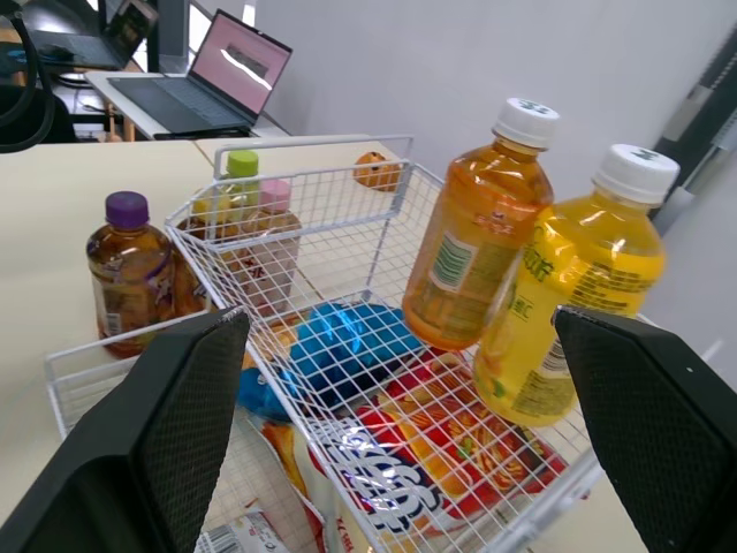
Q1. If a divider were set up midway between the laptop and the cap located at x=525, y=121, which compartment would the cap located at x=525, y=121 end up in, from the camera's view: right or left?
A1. Right

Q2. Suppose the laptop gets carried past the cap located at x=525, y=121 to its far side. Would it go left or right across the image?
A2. Right

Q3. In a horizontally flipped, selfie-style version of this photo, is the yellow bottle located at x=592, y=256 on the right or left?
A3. Left

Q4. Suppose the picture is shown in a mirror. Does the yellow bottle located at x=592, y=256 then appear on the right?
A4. No

